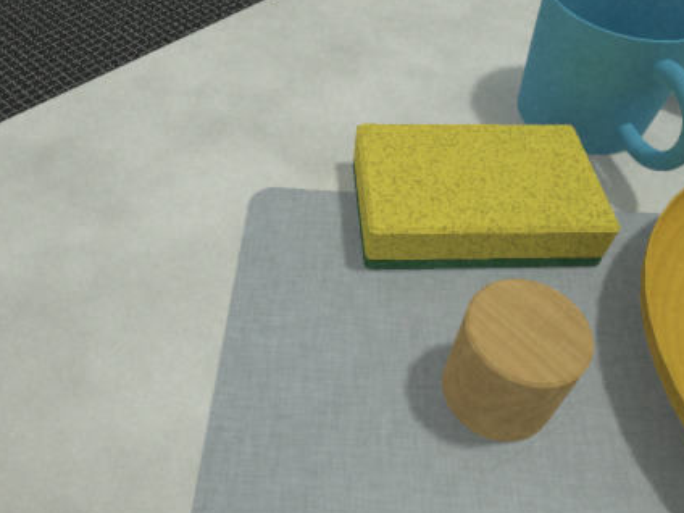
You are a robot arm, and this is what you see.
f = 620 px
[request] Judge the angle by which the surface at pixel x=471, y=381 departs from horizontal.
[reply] 90 degrees
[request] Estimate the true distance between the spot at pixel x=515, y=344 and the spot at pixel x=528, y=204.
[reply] 89mm
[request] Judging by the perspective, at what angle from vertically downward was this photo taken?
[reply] 40 degrees
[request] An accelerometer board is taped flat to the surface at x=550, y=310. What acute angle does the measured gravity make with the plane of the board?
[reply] 90 degrees
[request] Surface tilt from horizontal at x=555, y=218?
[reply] 2 degrees
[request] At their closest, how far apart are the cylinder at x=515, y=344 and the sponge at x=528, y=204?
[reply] 38mm
